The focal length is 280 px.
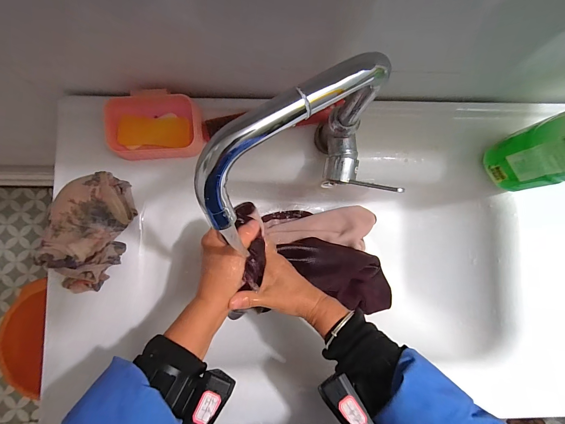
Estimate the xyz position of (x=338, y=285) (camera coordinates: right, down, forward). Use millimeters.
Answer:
(97, 129, 489)

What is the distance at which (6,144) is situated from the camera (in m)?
1.379

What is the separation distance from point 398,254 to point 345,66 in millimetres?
426

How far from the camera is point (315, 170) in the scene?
1.432 feet

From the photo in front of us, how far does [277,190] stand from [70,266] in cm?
29.8

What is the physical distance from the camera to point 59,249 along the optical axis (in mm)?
332

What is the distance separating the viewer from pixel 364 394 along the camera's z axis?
296mm

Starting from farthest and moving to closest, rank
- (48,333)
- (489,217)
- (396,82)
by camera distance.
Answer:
(396,82), (489,217), (48,333)

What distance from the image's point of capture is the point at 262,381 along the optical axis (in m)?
0.405

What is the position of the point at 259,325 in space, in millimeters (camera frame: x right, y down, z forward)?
(-41, 200, 494)

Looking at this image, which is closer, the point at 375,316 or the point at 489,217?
the point at 489,217

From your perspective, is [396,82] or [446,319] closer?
[446,319]

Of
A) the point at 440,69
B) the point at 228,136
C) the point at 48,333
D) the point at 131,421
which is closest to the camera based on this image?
the point at 228,136

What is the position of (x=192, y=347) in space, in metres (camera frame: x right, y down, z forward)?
(-0.096, 0.144, 0.298)

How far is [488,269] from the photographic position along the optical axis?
450 millimetres

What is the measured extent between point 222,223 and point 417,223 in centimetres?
42.8

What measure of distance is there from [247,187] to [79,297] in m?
0.291

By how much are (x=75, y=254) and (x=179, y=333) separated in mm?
157

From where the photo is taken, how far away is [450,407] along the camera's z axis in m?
0.253

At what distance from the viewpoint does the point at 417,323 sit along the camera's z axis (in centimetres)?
50.9

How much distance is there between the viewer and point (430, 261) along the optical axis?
51.6 centimetres

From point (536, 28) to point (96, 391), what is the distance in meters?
0.701
